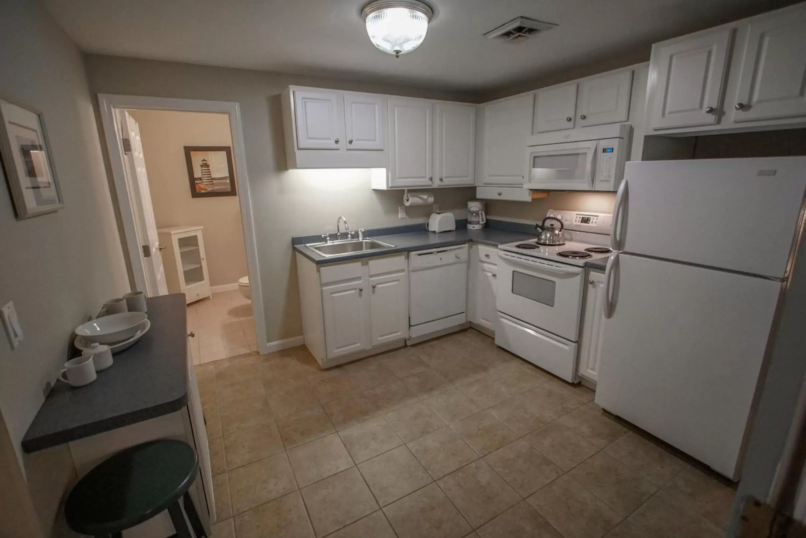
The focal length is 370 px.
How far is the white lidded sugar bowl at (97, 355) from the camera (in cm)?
137.2
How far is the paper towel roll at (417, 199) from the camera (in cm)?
361.7
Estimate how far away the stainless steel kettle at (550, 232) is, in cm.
302.7
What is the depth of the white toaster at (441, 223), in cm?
372.1
